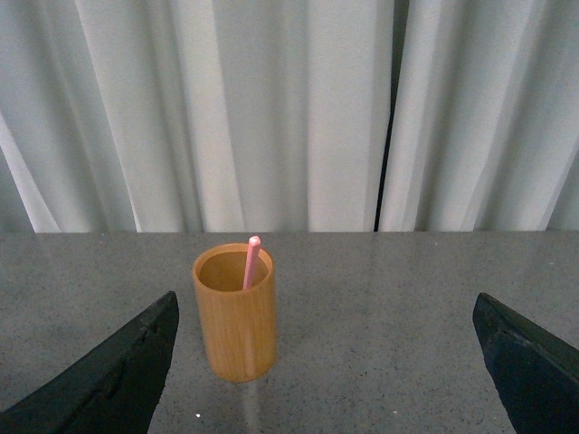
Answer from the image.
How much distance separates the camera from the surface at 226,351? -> 36.8cm.
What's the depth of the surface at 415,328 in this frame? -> 45.7cm.
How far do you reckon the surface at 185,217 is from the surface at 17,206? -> 31.4cm.
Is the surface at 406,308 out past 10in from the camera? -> Yep.
